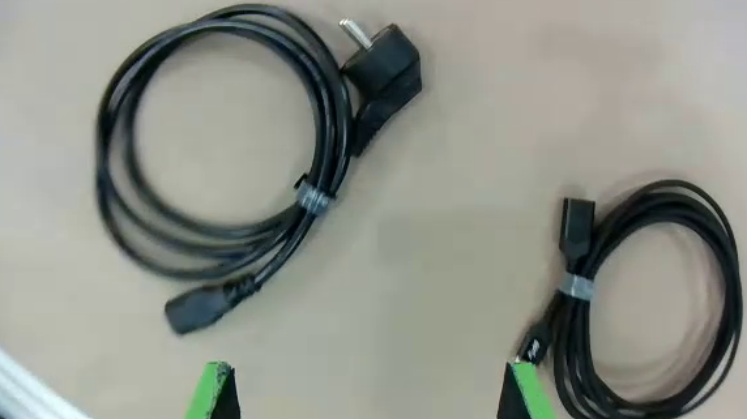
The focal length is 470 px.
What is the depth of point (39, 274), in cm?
28.2
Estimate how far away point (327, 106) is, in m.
0.241
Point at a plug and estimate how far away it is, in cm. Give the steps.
Location: (384, 71)
Edges: (356, 87), (420, 83)
Apparent size = sqrt((420 - 356)**2 + (87 - 83)**2) = 64 px
Actual size ~ 3.2 cm
Distance = focal length * actual size / apparent size = 470 * 3.2 / 64 = 23.5 cm
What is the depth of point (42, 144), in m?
0.268
